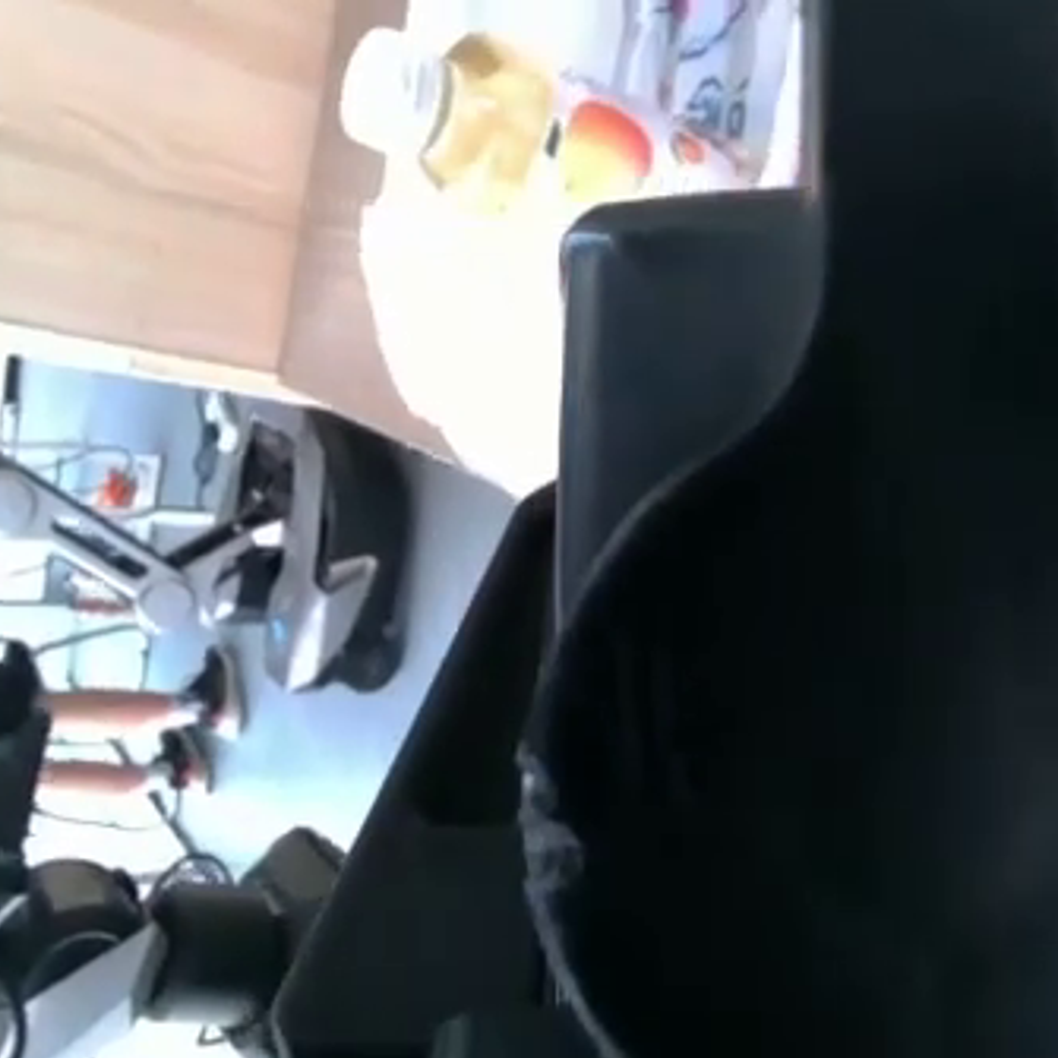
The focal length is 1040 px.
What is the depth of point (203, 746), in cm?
277.7
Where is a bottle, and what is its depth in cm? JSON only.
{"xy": [522, 137], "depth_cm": 37.2}
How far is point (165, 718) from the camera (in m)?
2.71
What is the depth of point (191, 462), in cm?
302.2
